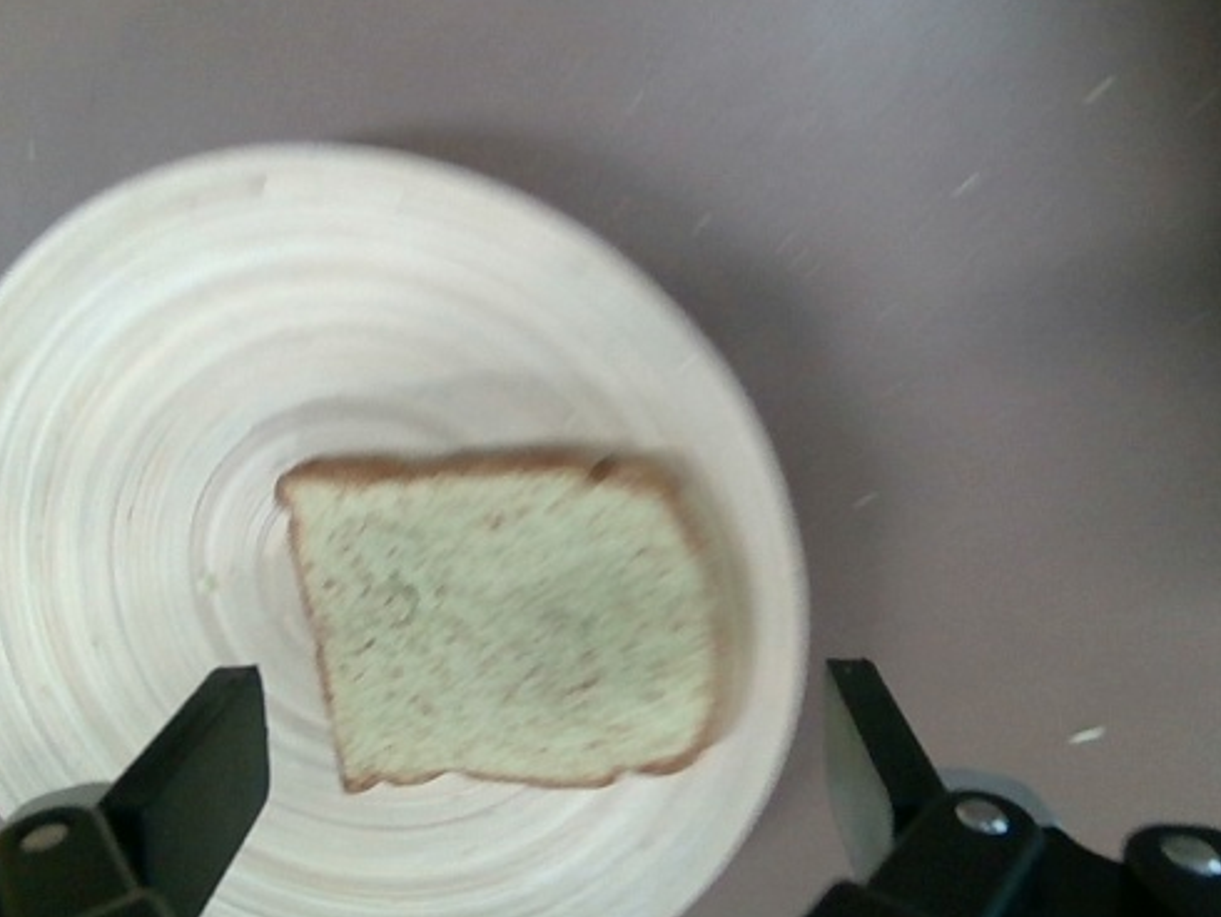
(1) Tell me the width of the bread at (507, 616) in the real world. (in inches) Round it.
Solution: 5
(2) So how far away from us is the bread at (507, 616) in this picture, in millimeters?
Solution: 311
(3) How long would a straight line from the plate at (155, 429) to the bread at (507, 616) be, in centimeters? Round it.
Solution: 14
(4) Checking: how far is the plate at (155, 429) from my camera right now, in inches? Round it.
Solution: 13
